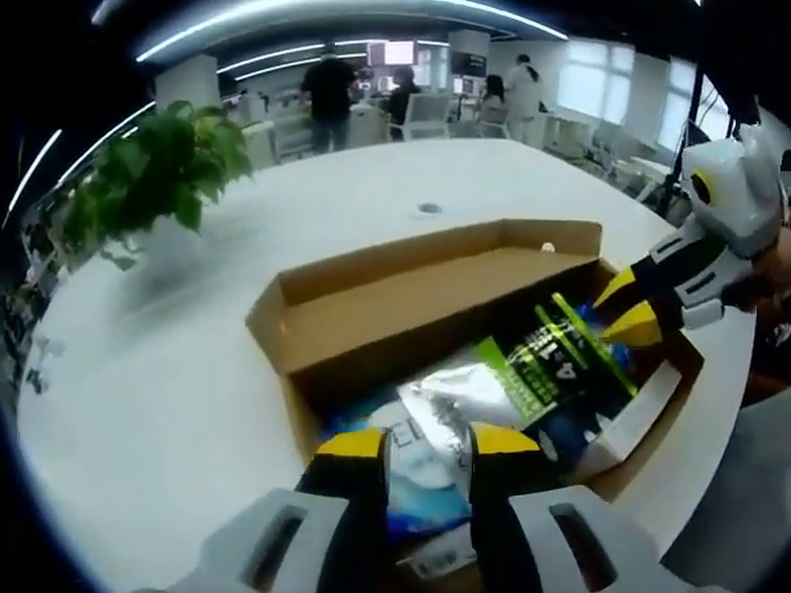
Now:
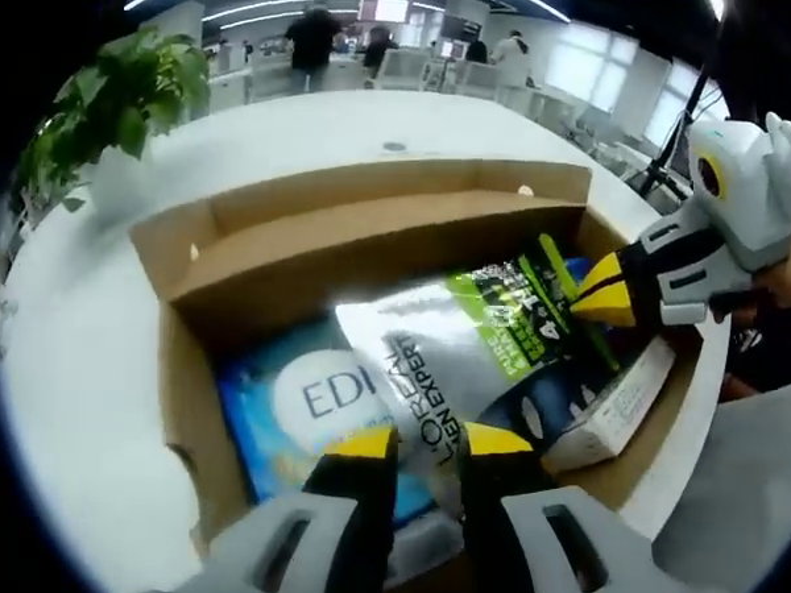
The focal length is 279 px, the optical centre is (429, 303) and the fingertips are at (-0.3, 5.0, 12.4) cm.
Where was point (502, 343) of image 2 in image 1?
[520, 392]
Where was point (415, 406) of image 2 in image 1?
[455, 445]
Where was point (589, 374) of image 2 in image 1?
[605, 404]
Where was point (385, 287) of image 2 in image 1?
[433, 353]
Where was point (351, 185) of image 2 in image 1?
[400, 258]
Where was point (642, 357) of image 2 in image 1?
[647, 383]
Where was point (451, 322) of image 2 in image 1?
[481, 379]
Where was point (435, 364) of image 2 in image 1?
[470, 414]
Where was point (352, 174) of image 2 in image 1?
[400, 250]
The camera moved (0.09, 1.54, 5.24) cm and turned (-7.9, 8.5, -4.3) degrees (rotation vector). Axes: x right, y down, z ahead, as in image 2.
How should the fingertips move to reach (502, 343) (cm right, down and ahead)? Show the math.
Same point in image 1: (520, 392)
Lens distortion: too large to triangulate
Depth by eye: about 14.7 cm
Right of the camera: about 4.0 cm
Down from the camera: about 2.1 cm
Offset = (right, down, depth) - fingertips = (4.0, 2.1, 14.7) - (-0.3, 5.0, 12.4) = (4.3, -2.9, 2.3) cm
Between the fingers? no
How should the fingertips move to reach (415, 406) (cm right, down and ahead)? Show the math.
Same point in image 1: (455, 445)
Lens distortion: too large to triangulate
Depth by eye: about 12.4 cm
Right of the camera: about -0.7 cm
Down from the camera: about 4.8 cm
Offset = (right, down, depth) - fingertips = (-0.7, 4.8, 12.4) - (-0.3, 5.0, 12.4) = (-0.4, -0.2, 0.0) cm
Between the fingers? yes
